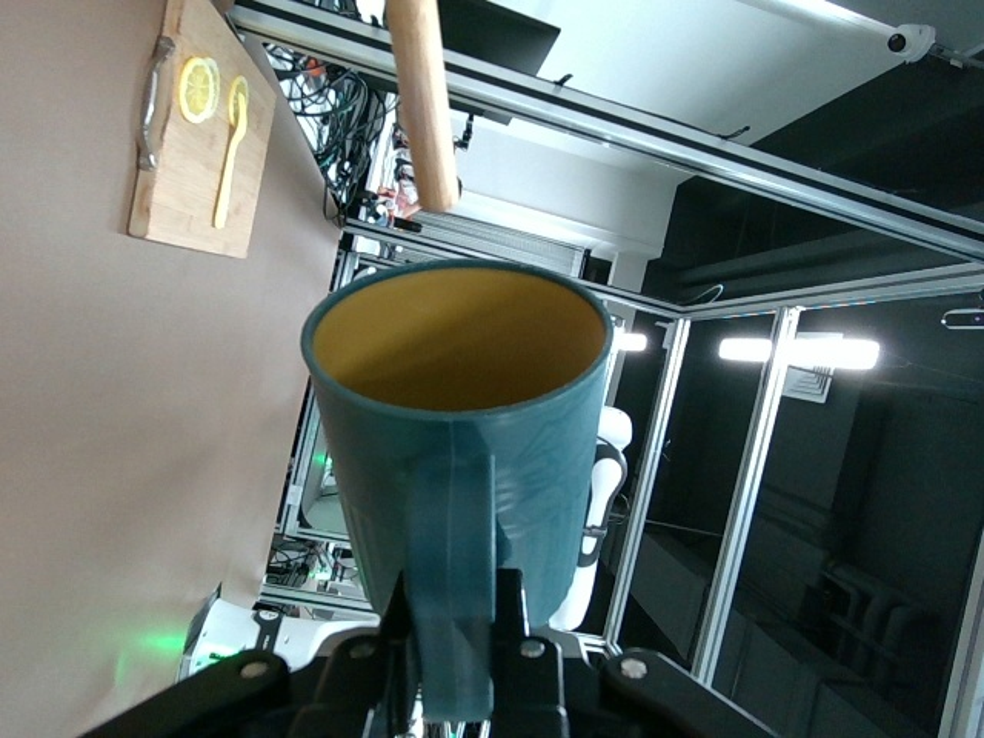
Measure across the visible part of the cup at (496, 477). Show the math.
True size ≈ 6.8 cm
Opposite edges: (345, 516), (592, 453)
Apparent size = √((592 - 345)² + (516 - 453)²) = 255 px
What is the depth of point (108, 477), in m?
0.615
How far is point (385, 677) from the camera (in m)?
0.110
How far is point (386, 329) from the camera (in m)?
0.171
